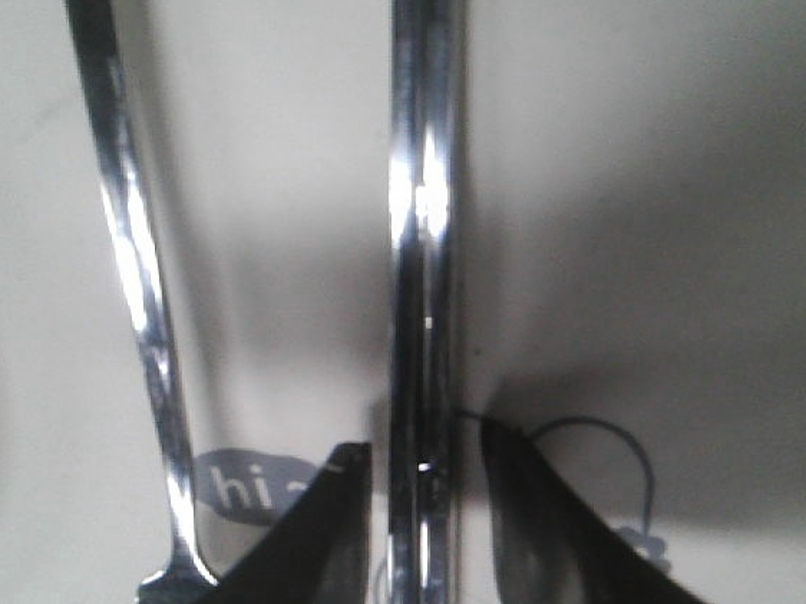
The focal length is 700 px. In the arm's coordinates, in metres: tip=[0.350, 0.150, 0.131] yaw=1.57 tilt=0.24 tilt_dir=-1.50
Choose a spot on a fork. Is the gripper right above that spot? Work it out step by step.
Fork: pixel (187, 578)
Going straight down, the gripper lands at: (454, 456)
Gap right in the picture: about -0.053 m
Gap up in the picture: about -0.030 m
Picture right, in the arm's axes = (cos(yaw), sin(yaw)) = (cos(1.57), sin(1.57)) = (0.001, 1.000)
Picture up, in the arm's axes = (-sin(yaw), cos(yaw)) = (-1.000, 0.001)
Move = gap right * picture right + gap up * picture up = -0.053 * (0.001, 1.000) + (-0.030) * (-1.000, 0.001) = (0.030, -0.053) m
Target = tip + move = (0.350, 0.150) + (0.030, -0.053) = (0.380, 0.097) m
Length of the move = sqrt(0.030^2 + (-0.053)^2) = 0.061 m
Lined up (within 0.02 m)? 0.061 >= 0.02, so no
